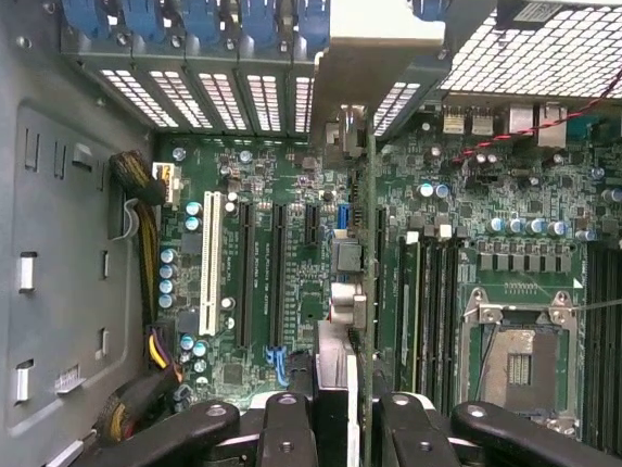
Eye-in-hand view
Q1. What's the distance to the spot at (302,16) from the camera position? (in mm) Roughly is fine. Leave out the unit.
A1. 149

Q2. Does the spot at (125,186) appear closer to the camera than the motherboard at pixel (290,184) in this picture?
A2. Yes

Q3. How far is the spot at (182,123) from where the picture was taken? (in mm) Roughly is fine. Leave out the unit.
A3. 250

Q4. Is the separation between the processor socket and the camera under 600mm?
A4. Yes

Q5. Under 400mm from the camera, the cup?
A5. No cup in this image

